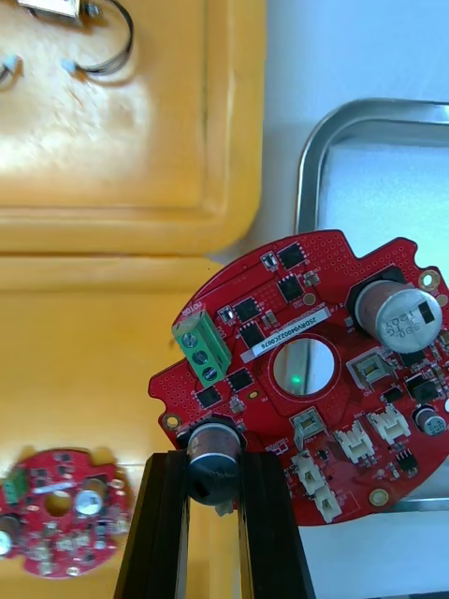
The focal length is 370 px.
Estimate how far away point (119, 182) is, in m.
0.216
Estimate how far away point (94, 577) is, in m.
0.267
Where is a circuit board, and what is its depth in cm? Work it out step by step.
Location: (53, 537)
Edges: (65, 449), (65, 577)
Size in pixels = 577 − 449 = 128 px
Actual size ≈ 9.1 cm
Distance = focal length × actual size ÷ size in pixels = 370 × 9.1 ÷ 128 = 26.3 cm
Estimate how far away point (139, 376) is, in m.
0.242
